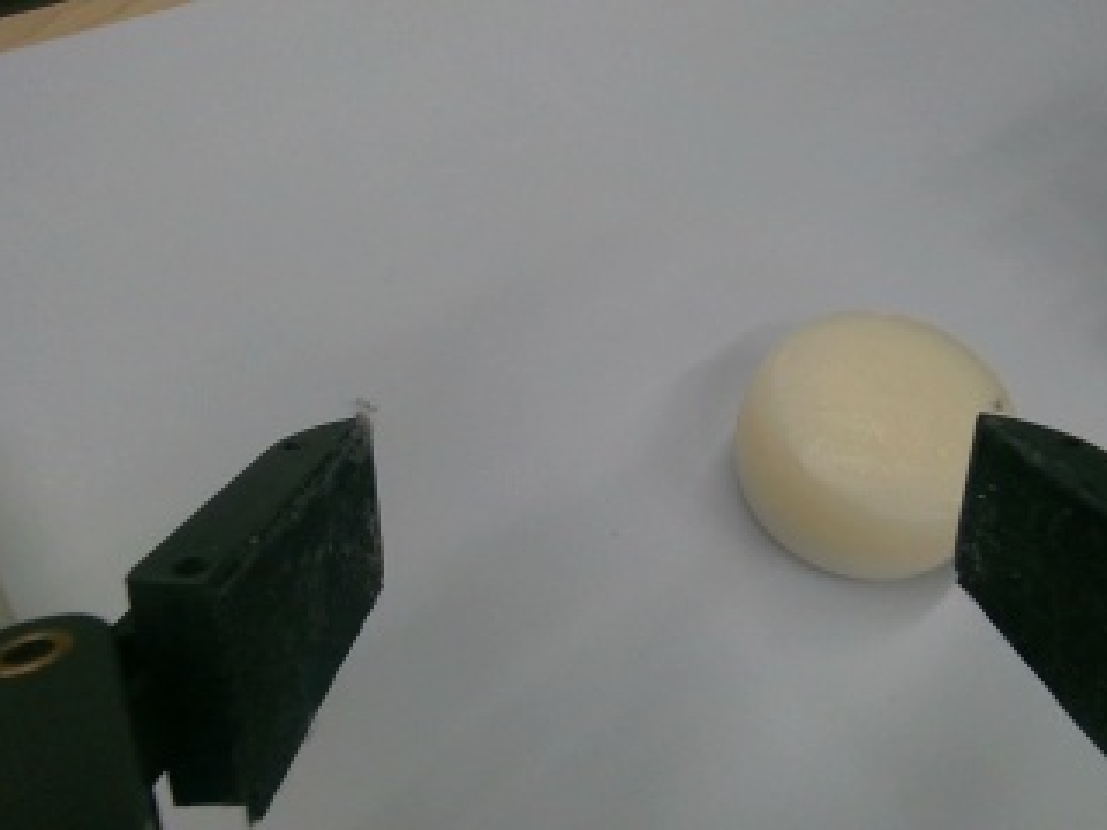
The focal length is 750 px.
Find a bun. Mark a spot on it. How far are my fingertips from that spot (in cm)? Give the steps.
Where the fingertips would meet: at (659, 458), depth ≈ 11.2 cm
Bun: at (863, 444), depth ≈ 17.0 cm
Ahead = object depth - fingertip depth = 17.0 - 11.2 = 5.8 cm
Right of the fingertips ≈ 5.2 cm
Down from the fingertips ≈ 0.0 cm
Straight-line distance = sqrt(ahead^2 + right^2 + down^2) = sqrt(5.8^2 + 5.2^2 + 0.0^2) = 7.8 cm
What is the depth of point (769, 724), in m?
0.166
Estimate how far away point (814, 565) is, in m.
0.188
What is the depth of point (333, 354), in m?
0.219
